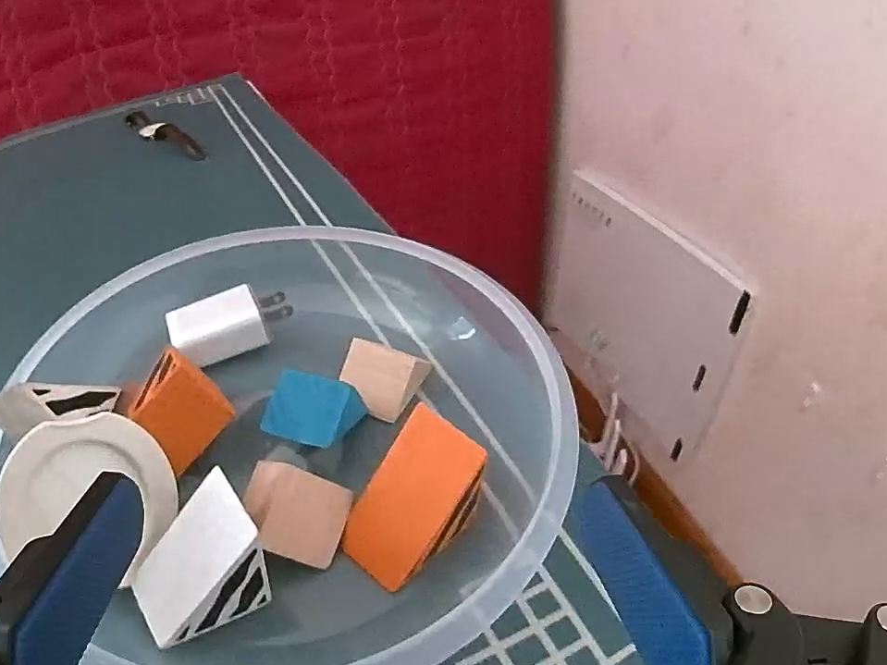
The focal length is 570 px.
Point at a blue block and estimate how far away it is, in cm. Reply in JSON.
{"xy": [313, 409], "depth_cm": 21.1}
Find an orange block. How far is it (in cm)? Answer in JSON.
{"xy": [421, 497], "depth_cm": 17.4}
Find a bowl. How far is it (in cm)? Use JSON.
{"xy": [334, 638], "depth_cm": 16.4}
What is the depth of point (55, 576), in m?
0.07
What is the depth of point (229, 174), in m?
0.44
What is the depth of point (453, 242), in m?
0.96
